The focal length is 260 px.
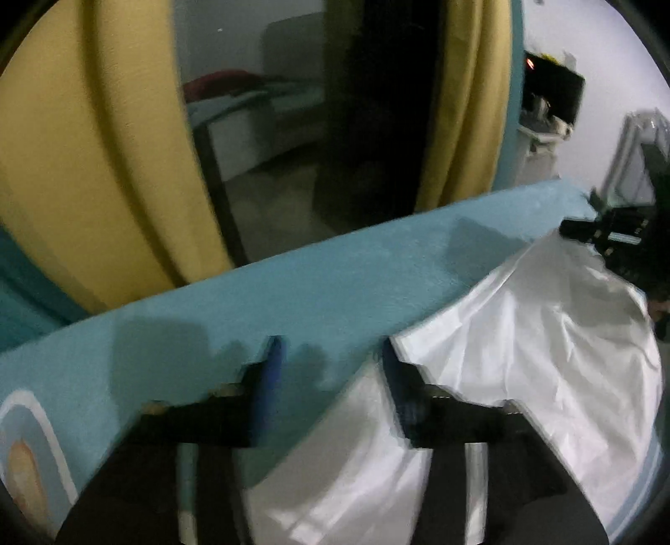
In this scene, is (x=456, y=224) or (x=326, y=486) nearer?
(x=326, y=486)

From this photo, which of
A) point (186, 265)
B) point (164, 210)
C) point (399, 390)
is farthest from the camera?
point (186, 265)

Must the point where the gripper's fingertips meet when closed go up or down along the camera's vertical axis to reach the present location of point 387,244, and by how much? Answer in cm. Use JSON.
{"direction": "up", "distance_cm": 6.2}

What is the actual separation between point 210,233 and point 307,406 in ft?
0.570

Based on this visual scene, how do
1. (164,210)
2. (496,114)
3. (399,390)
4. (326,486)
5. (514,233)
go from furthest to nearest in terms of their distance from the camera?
(496,114) > (514,233) > (164,210) > (326,486) > (399,390)

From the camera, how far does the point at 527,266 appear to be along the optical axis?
211 millimetres

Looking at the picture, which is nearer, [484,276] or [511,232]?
[484,276]

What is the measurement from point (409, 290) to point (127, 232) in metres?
0.258

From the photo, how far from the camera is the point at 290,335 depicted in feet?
0.584

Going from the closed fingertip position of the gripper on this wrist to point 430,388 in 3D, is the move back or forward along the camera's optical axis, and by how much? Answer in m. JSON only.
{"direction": "back", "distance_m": 0.054}

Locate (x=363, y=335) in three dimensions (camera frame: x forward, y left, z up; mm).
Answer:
(178, -22, -43)

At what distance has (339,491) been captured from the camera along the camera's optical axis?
0.109 meters

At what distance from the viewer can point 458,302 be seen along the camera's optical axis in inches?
7.32

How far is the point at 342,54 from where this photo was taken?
550 mm

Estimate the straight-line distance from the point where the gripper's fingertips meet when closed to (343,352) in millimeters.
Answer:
44

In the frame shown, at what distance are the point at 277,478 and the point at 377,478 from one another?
0.191ft

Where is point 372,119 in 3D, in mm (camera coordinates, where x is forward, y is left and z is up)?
(697, -127, 484)

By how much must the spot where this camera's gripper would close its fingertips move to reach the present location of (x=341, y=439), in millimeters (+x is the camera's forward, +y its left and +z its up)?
(1, -6, -64)

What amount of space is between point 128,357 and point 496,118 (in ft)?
2.778

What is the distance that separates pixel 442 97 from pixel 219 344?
73.9 centimetres

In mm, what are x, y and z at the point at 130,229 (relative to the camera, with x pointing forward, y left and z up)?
(183, 187, 41)

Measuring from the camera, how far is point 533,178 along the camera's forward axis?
0.982m

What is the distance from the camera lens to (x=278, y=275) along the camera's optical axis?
0.701 feet

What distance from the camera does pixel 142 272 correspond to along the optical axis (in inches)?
8.50

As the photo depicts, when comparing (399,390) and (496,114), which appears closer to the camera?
(399,390)

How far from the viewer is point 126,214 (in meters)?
0.173

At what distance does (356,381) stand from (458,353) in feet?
0.250
